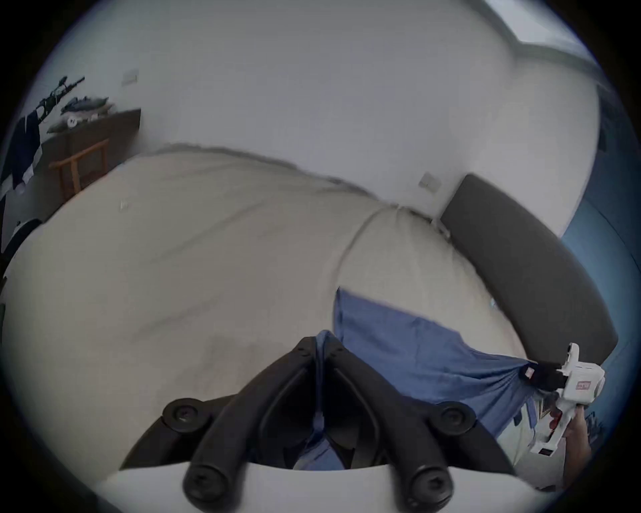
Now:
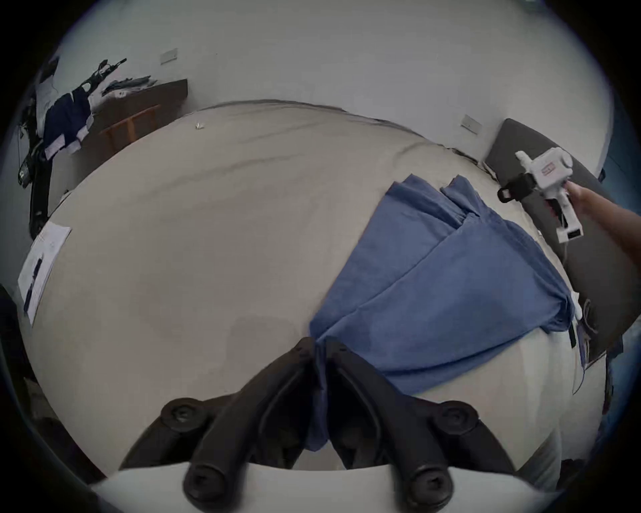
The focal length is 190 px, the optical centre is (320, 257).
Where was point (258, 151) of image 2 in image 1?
[165, 287]
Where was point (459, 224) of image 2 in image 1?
hidden
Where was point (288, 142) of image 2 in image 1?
[202, 261]
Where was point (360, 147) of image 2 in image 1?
[288, 260]
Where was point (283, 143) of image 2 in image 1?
[196, 264]
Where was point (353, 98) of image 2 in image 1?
[306, 152]
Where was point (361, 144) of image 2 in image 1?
[292, 250]
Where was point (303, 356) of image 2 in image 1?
on the gripper
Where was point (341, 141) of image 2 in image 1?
[268, 248]
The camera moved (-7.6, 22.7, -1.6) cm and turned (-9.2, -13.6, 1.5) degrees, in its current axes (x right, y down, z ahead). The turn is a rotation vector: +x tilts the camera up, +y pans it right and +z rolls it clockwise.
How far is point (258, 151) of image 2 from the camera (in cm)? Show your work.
Match in image 1: (165, 287)
Lens distortion: too large to triangulate
Depth by eye: about 33.6 cm
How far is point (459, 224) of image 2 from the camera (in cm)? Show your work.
Match in image 1: hidden, so can't triangulate
Depth by eye: about 27.5 cm
